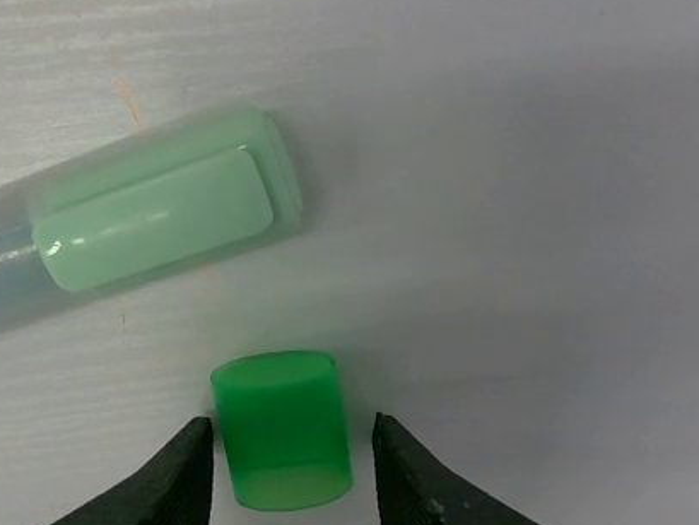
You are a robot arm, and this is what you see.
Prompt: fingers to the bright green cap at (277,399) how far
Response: 0.020 m

